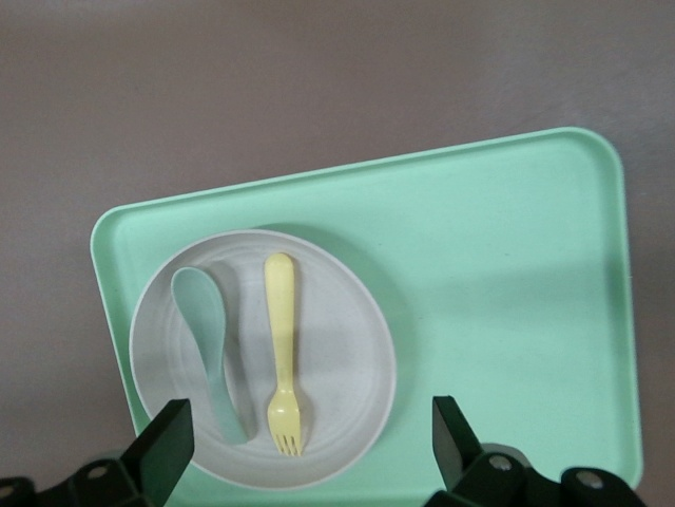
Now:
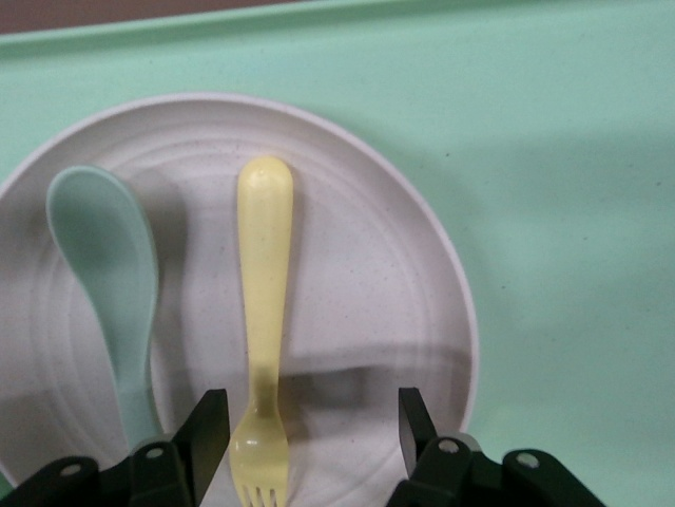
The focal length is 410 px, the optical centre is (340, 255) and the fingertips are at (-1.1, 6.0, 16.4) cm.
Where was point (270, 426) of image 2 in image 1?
[289, 401]
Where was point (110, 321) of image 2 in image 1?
[202, 344]
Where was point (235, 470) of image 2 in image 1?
[271, 427]
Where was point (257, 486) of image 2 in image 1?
[284, 435]
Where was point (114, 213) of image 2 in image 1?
[203, 288]
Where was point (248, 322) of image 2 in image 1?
[274, 343]
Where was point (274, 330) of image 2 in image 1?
[288, 347]
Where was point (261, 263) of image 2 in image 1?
[278, 311]
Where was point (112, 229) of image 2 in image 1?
[202, 297]
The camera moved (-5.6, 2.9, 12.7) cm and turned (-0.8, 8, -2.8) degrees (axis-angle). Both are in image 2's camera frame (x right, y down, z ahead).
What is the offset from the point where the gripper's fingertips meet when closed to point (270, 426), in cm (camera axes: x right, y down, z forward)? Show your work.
Same point in image 1: (289, 401)
Lens distortion: small
With the camera's turn undone = (289, 401) rotated by (0.8, -8, 2.8) degrees = (223, 395)
Parallax in x = 223 − 270 = -47 px
Pixels from centre = 223 − 340 = -117 px
Depth = (focal length × move right − pixels from centre × move ahead) ÷ parallax = (410 × (-5.6) − (-117) × 12.7) ÷ (-47) = (-2296 − (-1485.9)) ÷ (-47) = -810.1 ÷ (-47) = 17.2 cm
Right of the camera = (x − centre x) × depth ÷ focal length = (270 − 340) × 17.2 ÷ 410 = -2.9 cm
Down from the camera = (y − centre y) × depth ÷ focal length = (426 − 255) × 17.2 ÷ 410 = 7.2 cm
Offset = (right, down, depth) − fingertips = (-2.9, 7.2, 17.2) − (-1.1, 6.0, 16.4) = (-1.8, 1.2, 0.8) cm
If I closed now, would that point be between the fingertips? maybe
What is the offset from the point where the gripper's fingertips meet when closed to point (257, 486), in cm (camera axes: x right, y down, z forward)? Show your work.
Same point in image 1: (284, 435)
Lens distortion: small
With the camera's turn undone = (284, 435) rotated by (0.8, -8, 2.8) degrees = (216, 429)
Parallax in y = 429 − 486 = -57 px
Pixels from centre = 429 − 255 = 174 px
Depth = (focal length × move down − pixels from centre × move ahead) ÷ parallax = (410 × 2.9 − 174 × 12.7) ÷ (-57) = (1189 − 2209.8) ÷ (-57) = -1020.8 ÷ (-57) = 17.9 cm
Right of the camera = (x − centre x) × depth ÷ focal length = (257 − 340) × 17.9 ÷ 410 = -3.6 cm
Down from the camera = (y − centre y) × depth ÷ focal length = (486 − 255) × 17.9 ÷ 410 = 10.1 cm
Offset = (right, down, depth) − fingertips = (-3.6, 10.1, 17.9) − (-1.1, 6.0, 16.4) = (-2.5, 4.1, 1.5) cm
If I closed now, would that point be between the fingertips? no
